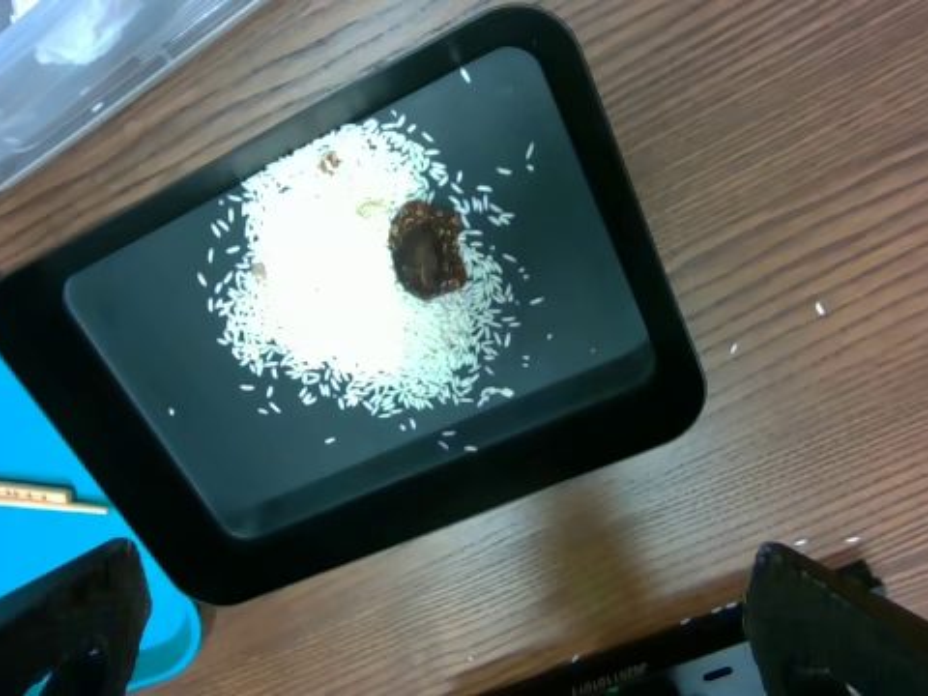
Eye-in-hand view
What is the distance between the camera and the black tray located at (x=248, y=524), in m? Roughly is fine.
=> The black tray located at (x=248, y=524) sits about 0.35 m away.
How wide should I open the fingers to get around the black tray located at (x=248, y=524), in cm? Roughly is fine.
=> Roughly 20 cm.
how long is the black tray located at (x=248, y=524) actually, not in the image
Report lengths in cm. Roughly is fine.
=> I'd put the black tray located at (x=248, y=524) at 28 cm.
